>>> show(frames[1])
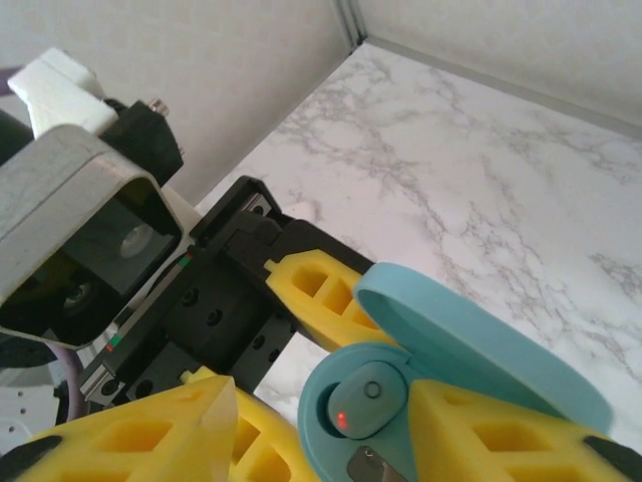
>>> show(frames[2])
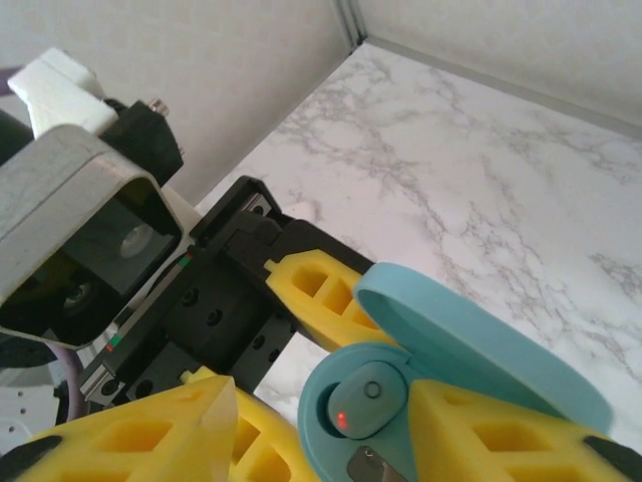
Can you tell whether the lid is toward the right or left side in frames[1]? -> right
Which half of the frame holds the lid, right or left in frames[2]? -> right
